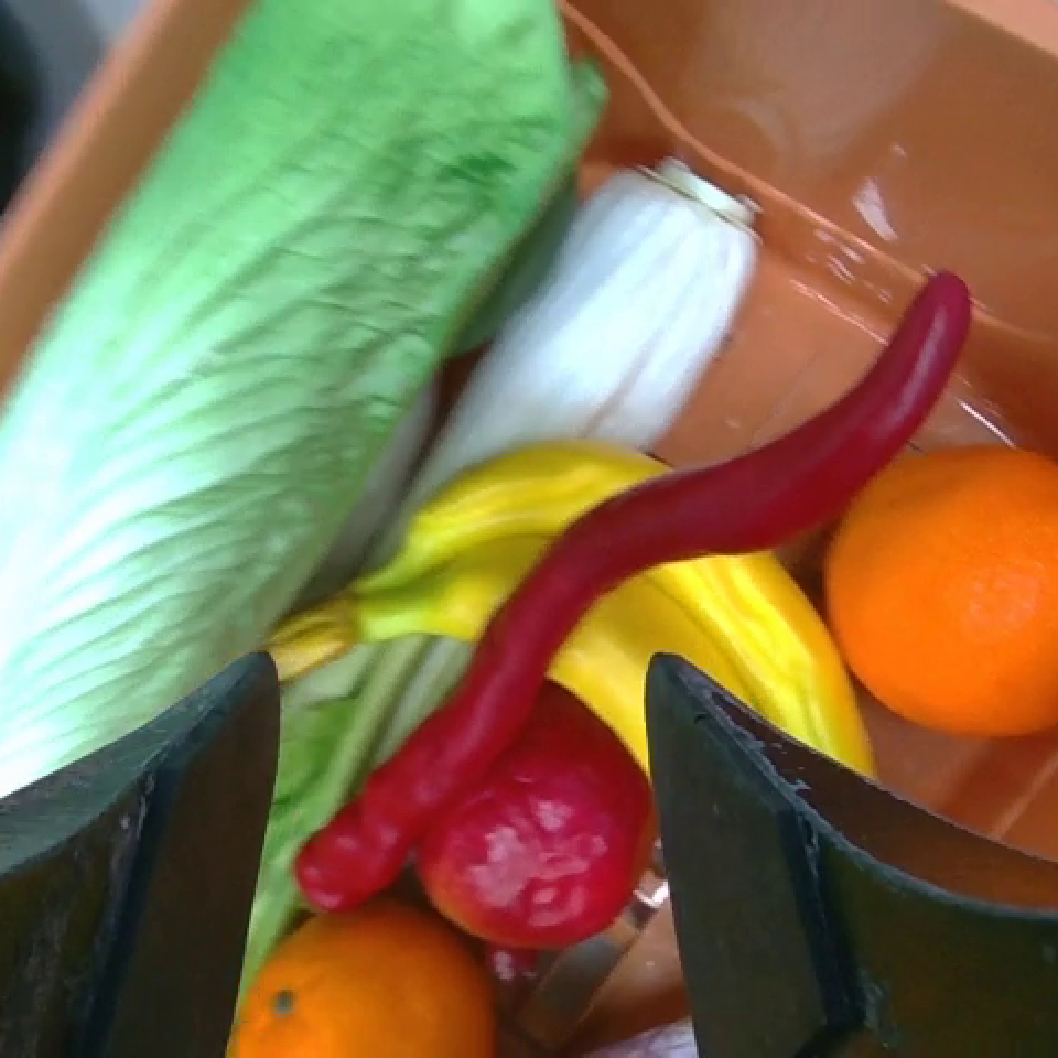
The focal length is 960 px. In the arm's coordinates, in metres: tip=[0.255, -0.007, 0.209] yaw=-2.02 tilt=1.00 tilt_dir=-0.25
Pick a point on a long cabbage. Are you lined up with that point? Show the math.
Long cabbage: pixel (360, 166)
Spot straight below the gripper: (565, 657)
Error right in the picture ≈ -0.028 m
Error up in the picture ≈ 0.094 m
Picture right, in the arm's axes = (cos(yaw), sin(yaw)) = (cos(-2.02), sin(-2.02)) = (-0.434, -0.901)
Picture up, in the arm's axes = (-sin(yaw), cos(yaw)) = (0.901, -0.434)
Move = error right * picture right + error up * picture up = -0.028 * (-0.434, -0.901) + 0.094 * (0.901, -0.434) = (0.097, -0.016) m
Target = tip + move = (0.255, -0.007) + (0.097, -0.016) = (0.352, -0.023) m
Length of the move = sqrt(0.097^2 + (-0.016)^2) = 0.098 m
Lined up (within 0.02 m)? 0.098 >= 0.02, so no
